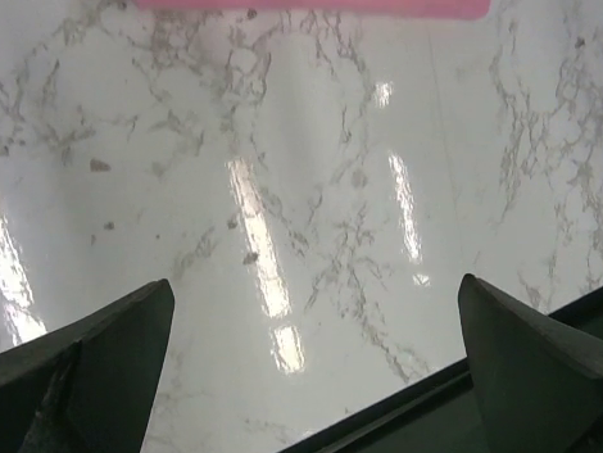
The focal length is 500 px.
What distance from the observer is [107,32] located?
0.272 meters

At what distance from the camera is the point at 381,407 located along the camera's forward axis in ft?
1.255

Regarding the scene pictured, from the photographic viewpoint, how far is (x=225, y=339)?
32.2 cm

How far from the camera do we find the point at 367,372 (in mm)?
371

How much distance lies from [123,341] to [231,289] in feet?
0.681

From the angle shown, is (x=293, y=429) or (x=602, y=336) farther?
(x=602, y=336)

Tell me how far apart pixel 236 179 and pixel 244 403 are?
148 mm

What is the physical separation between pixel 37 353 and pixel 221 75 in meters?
0.238

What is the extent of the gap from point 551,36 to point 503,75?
2.44 inches

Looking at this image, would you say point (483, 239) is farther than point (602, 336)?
No

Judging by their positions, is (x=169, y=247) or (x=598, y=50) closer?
(x=169, y=247)

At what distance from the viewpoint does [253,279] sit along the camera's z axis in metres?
0.325

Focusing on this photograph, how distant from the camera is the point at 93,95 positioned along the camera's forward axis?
0.273 m

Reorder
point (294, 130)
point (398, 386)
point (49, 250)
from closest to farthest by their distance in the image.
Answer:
point (49, 250), point (294, 130), point (398, 386)

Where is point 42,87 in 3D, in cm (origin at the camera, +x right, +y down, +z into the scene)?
(-13.4, -7.2, 26.3)

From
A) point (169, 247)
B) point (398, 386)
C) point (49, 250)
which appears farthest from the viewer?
point (398, 386)

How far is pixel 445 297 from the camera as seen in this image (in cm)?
39.3

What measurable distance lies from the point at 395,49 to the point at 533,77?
0.136 metres

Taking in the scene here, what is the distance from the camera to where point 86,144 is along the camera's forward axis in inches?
10.83

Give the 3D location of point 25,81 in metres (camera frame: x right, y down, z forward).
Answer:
(-0.142, -0.074, 0.260)

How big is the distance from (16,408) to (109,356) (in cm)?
3.2

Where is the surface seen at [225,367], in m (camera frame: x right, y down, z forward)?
(-0.049, 0.091, 0.325)

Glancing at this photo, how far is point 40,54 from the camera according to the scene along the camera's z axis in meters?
0.261
